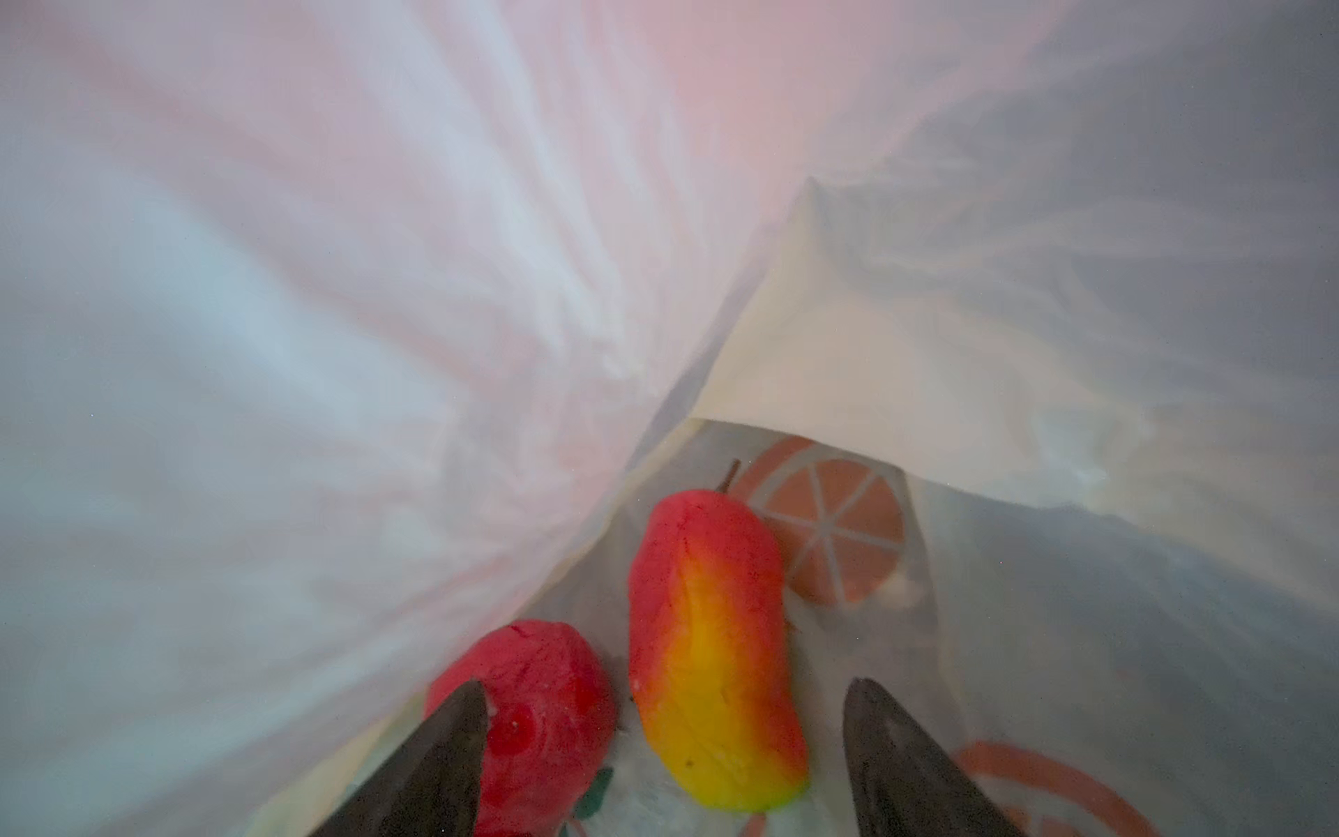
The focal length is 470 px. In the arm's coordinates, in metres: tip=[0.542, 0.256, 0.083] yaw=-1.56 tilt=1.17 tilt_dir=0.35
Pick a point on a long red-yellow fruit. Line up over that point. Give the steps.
Long red-yellow fruit: at (708, 667)
Going straight down, the gripper lands at: (752, 711)
Offset right in the picture ~ -0.008 m
Offset up in the picture ~ 0.009 m
Picture right, in the arm's axes = (cos(yaw), sin(yaw)) = (cos(-1.56), sin(-1.56)) = (0.011, -1.000)
Picture up, in the arm's axes = (-sin(yaw), cos(yaw)) = (1.000, 0.011)
Move = offset right * picture right + offset up * picture up = -0.008 * (0.011, -1.000) + 0.009 * (1.000, 0.011) = (0.009, 0.008) m
Target = tip + move = (0.542, 0.256) + (0.009, 0.008) = (0.551, 0.264) m
Distance to move = sqrt(0.009**2 + 0.008**2) = 0.012 m
Lined up to begin with (within 0.02 m)? 0.012 < 0.02, so yes
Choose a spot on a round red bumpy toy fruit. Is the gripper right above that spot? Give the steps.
Round red bumpy toy fruit: at (537, 667)
Going straight down, the gripper lands at: (752, 711)
Offset right in the picture ~ -0.063 m
Offset up in the picture ~ 0.013 m
Picture right, in the arm's axes = (cos(yaw), sin(yaw)) = (cos(-1.56), sin(-1.56)) = (0.011, -1.000)
Picture up, in the arm's axes = (-sin(yaw), cos(yaw)) = (1.000, 0.011)
Move = offset right * picture right + offset up * picture up = -0.063 * (0.011, -1.000) + 0.013 * (1.000, 0.011) = (0.012, 0.063) m
Target = tip + move = (0.542, 0.256) + (0.012, 0.063) = (0.554, 0.319) m
Distance to move = sqrt(0.012**2 + 0.063**2) = 0.064 m
Lined up (within 0.02 m)? 0.064 >= 0.02, so no
